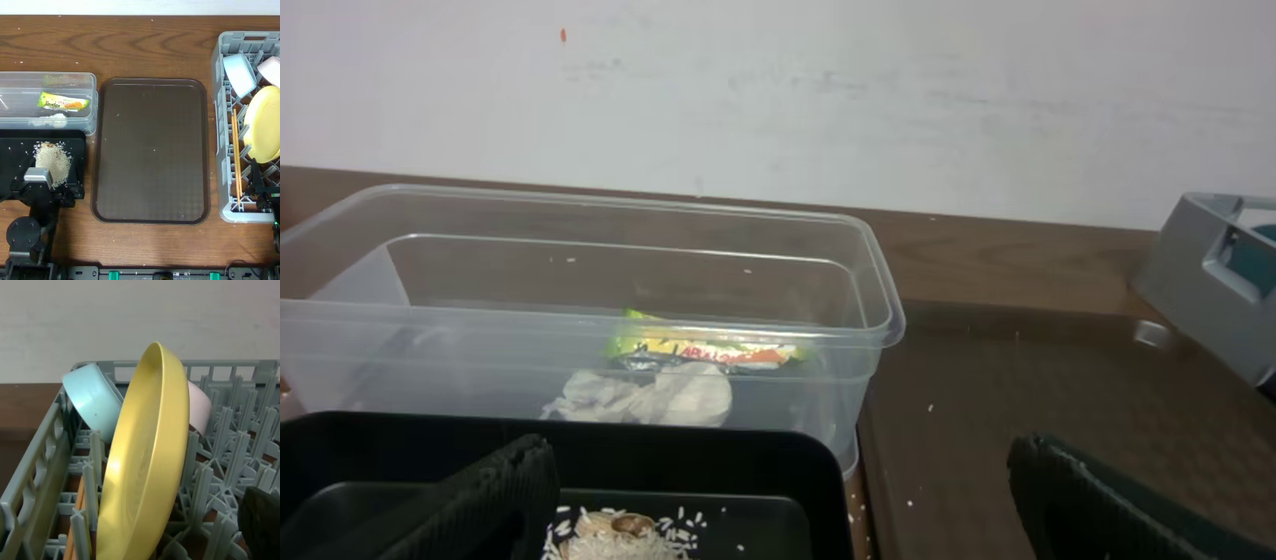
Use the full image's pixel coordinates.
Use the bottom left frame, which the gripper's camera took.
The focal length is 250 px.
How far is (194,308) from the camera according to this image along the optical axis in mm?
536

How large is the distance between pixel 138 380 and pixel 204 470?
10.8 centimetres

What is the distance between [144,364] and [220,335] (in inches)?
15.29

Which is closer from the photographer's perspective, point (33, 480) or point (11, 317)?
point (33, 480)

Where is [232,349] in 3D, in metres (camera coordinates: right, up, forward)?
(0.203, 0.157, 0.585)

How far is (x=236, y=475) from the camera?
306 millimetres

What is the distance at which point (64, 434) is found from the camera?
326mm

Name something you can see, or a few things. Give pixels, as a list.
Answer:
- plate (148,451)

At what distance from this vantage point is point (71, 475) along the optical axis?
0.33m

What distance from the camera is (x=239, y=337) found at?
0.57m

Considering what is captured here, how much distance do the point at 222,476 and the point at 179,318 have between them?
1.166 ft

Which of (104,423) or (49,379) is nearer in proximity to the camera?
(104,423)

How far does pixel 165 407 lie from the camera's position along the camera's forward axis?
0.387ft

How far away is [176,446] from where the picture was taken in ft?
0.36

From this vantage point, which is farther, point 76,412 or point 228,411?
point 76,412

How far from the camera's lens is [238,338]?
573mm

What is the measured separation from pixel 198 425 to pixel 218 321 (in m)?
0.33

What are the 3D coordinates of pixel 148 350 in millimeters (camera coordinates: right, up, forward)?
(6, 60, 219)
